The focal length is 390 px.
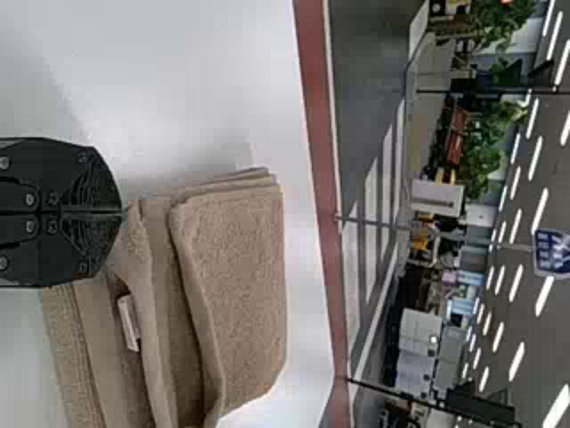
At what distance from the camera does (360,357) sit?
6152mm

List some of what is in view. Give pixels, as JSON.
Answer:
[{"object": "towel", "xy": [243, 275]}]

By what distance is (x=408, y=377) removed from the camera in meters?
8.529

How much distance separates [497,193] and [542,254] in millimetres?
8850

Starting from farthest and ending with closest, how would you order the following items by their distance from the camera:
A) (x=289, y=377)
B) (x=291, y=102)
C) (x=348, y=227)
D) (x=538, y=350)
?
(x=538, y=350)
(x=348, y=227)
(x=289, y=377)
(x=291, y=102)

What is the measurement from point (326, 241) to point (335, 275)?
648 millimetres

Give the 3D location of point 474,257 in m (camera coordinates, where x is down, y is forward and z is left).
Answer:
(1.131, 10.424, -4.872)

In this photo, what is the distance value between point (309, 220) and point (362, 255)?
15.571ft

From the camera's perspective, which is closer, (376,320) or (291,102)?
(291,102)

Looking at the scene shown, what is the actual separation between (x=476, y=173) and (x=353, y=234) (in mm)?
7267

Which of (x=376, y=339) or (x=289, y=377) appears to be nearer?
(x=289, y=377)

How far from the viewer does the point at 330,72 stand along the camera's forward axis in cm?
299.0

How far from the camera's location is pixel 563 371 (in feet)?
18.505

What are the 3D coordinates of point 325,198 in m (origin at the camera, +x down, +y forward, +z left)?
(-0.129, 3.334, -0.332)

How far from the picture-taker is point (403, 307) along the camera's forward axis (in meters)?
8.758

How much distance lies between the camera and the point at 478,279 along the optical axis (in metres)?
10.447

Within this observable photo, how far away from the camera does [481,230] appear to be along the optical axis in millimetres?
10830

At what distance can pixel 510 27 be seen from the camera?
7.637m
